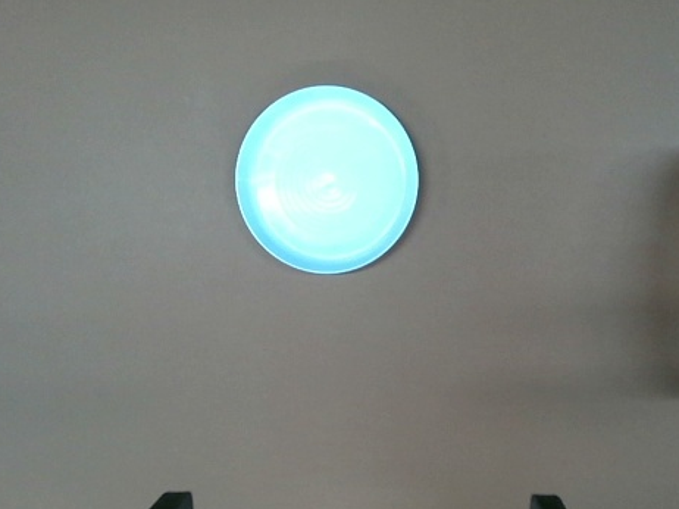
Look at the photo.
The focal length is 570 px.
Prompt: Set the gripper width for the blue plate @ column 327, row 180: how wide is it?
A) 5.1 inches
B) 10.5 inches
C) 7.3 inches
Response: C) 7.3 inches

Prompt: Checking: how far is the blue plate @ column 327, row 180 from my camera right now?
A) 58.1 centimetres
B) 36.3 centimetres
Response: A) 58.1 centimetres

